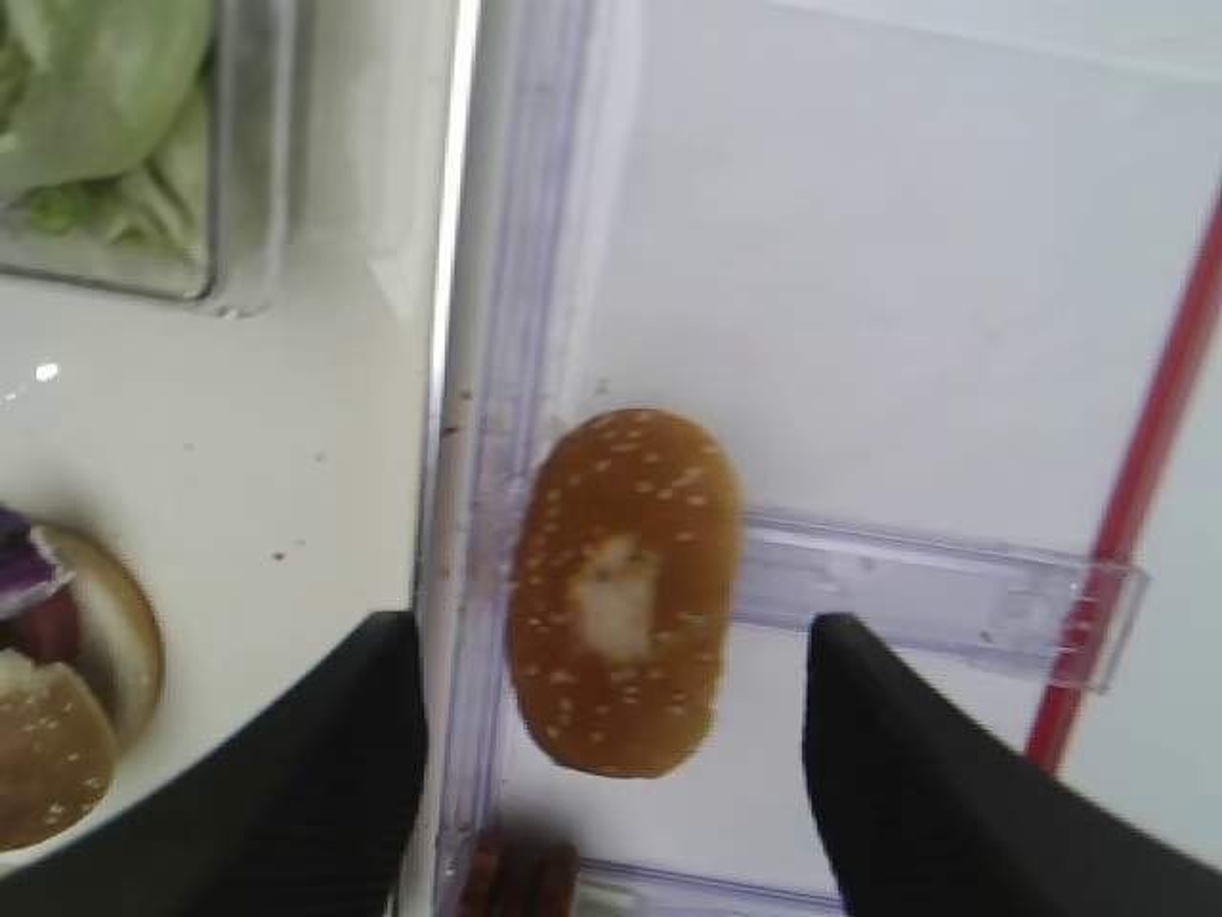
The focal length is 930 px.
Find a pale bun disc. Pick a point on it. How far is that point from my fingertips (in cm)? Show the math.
Where the fingertips would meet: pixel (615, 687), depth: about 11.9 cm
Pale bun disc: pixel (625, 564), depth: about 19.5 cm
Ahead = object depth - fingertip depth = 19.5 - 11.9 = 7.6 cm
Right of the fingertips: about 0.2 cm
Down from the fingertips: about -0.5 cm
Total distance = sqrt(ahead^2 + right^2 + down^2) = sqrt(7.6^2 + 0.2^2 + (-0.5)^2) = 7.6 cm
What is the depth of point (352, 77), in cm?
23.2
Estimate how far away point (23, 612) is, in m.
0.254
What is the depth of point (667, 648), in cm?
18.9
